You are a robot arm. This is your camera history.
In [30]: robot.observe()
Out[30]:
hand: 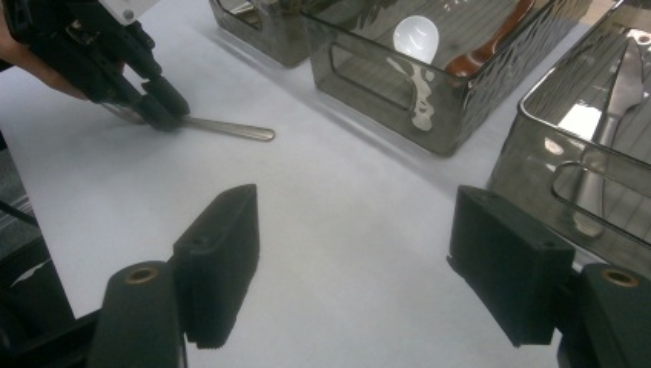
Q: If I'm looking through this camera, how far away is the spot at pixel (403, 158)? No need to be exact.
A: About 0.26 m.
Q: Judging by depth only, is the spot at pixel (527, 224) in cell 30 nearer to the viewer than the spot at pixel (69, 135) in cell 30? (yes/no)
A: Yes.
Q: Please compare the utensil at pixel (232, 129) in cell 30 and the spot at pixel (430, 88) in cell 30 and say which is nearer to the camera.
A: The nearer one is the spot at pixel (430, 88) in cell 30.
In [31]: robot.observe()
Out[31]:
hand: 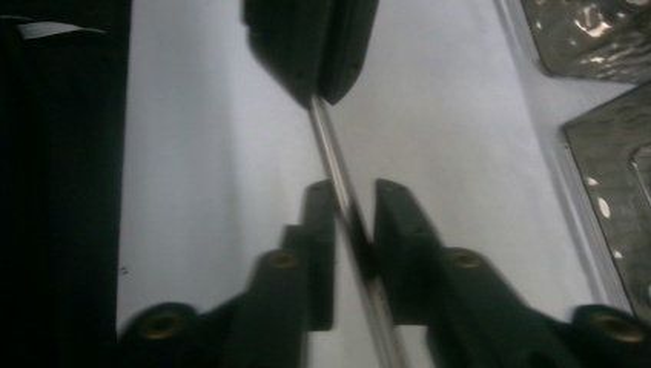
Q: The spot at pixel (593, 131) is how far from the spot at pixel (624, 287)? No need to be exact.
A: Close to 0.10 m.
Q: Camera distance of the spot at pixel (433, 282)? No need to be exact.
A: Its depth is about 0.07 m.
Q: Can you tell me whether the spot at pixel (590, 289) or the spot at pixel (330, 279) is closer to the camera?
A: Looks like the spot at pixel (330, 279).
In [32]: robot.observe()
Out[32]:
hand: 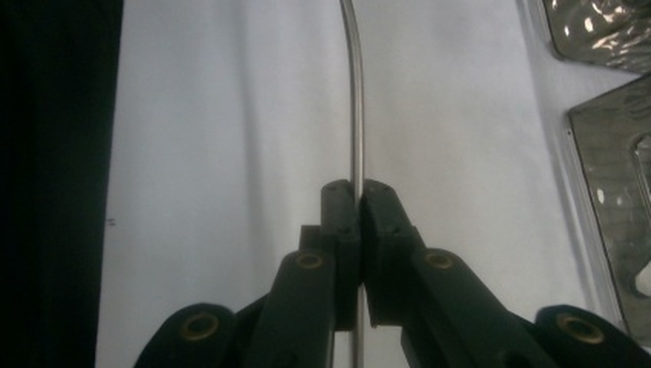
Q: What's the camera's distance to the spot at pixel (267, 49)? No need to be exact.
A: Roughly 0.16 m.
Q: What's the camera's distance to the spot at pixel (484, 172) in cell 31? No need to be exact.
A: Estimated at 0.20 m.
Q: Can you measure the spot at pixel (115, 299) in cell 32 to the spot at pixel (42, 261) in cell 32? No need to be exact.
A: Around 0.03 m.
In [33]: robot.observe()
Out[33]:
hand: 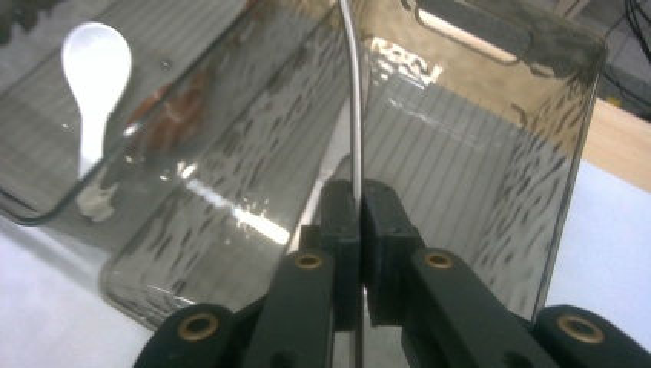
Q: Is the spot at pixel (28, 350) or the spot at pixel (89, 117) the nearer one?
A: Closer: the spot at pixel (28, 350)
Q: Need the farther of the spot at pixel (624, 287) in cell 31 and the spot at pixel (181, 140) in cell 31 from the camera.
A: The farther one is the spot at pixel (624, 287) in cell 31.
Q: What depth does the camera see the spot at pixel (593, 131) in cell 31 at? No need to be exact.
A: Depth: 0.21 m.
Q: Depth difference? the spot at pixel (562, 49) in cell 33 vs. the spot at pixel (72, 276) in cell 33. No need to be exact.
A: That's about 0.03 m.
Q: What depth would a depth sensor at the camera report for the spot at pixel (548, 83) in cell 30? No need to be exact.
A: Roughly 0.20 m from the viewpoint.
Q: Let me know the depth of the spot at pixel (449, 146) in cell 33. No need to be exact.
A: Around 0.25 m.
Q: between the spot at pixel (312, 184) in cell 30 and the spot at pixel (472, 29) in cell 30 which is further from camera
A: Looks like the spot at pixel (472, 29) in cell 30.
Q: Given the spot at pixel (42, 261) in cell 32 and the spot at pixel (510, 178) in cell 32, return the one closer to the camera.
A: The closer one is the spot at pixel (42, 261) in cell 32.
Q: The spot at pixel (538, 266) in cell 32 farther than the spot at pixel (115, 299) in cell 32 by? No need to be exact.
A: 0.07 m behind.
